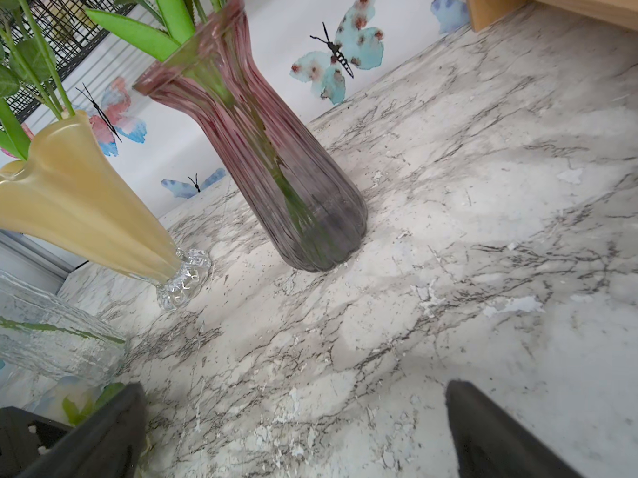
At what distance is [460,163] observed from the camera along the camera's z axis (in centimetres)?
31.0

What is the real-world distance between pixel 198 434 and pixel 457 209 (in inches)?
11.62

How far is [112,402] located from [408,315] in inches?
8.25

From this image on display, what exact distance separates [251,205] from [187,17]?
14.3 centimetres

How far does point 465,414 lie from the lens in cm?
9.8

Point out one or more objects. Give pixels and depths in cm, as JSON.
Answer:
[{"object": "vases", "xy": [276, 179], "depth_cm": 25.0}]

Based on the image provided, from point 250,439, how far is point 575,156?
1.078 ft

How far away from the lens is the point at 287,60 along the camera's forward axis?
1.580 feet

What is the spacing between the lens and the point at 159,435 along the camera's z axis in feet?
0.974

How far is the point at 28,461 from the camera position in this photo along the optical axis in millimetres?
144

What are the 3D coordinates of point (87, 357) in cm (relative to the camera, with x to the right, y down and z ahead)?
(-27.9, 13.2, 35.4)

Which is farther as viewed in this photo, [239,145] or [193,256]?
[193,256]

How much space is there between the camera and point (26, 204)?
25.6 cm

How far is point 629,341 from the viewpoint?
18.3cm

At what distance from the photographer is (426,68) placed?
1.454 feet

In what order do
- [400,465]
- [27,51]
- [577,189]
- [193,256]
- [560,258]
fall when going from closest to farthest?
[400,465], [560,258], [577,189], [27,51], [193,256]

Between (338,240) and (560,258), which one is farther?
(338,240)

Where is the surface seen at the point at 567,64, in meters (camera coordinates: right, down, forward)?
(0.237, -0.158, 0.318)
